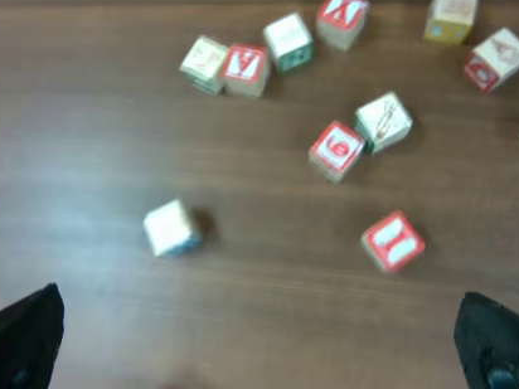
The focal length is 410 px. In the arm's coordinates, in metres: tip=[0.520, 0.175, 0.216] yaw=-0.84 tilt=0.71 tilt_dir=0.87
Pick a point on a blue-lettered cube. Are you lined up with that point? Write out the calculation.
Blue-lettered cube: pixel (286, 35)
Where the gripper would land if it went straight down: (293, 288)
Offset right in the image ≈ -0.003 m
Offset up in the image ≈ 0.193 m
Image right, in the arm's axes = (cos(yaw), sin(yaw)) = (cos(-0.84), sin(-0.84)) = (0.667, -0.745)
Image up, in the arm's axes = (-sin(yaw), cos(yaw)) = (0.745, 0.667)
Move = offset right × image right + offset up × image up = -0.003 × (0.667, -0.745) + 0.193 × (0.745, 0.667) = (0.142, 0.131) m
Target = tip + move = (0.520, 0.175) + (0.142, 0.131) = (0.662, 0.306) m
Length of the move = √(0.142² + 0.131²) = 0.193 m
Lined up (within 0.02 m)? 0.193 ≥ 0.02, so no
